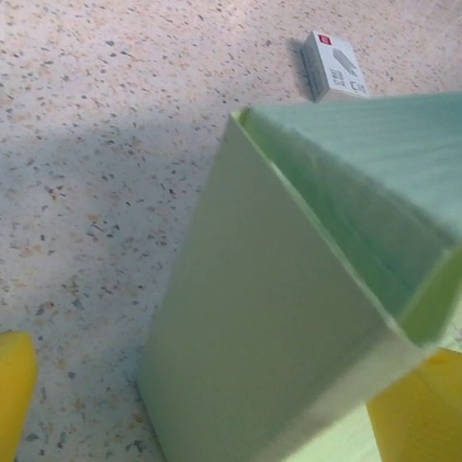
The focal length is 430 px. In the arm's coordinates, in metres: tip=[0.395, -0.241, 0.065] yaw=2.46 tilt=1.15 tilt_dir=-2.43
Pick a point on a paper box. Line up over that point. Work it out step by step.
Paper box: at (348, 222)
Where the gripper would land: (196, 356)
Gap right in the image ≈ 0.000 m
Gap up in the image ≈ 0.000 m
Image right, in the arm's axes = (cos(yaw), sin(yaw)) = (cos(2.46), sin(2.46)) = (-0.777, 0.630)
Image up, in the arm's axes = (-sin(yaw), cos(yaw)) = (-0.630, -0.777)
Move = gap right × image right + gap up × image up = 0.000 × (-0.777, 0.630) + 0.000 × (-0.630, -0.777) = (0.000, 0.000) m
Target = tip + move = (0.395, -0.241) + (0.000, 0.000) = (0.395, -0.241) m
Distance to move = √(0.000² + 0.000²) = 0.000 m
Lined up before moving (within 0.02 m)? 0.000 < 0.02, so yes
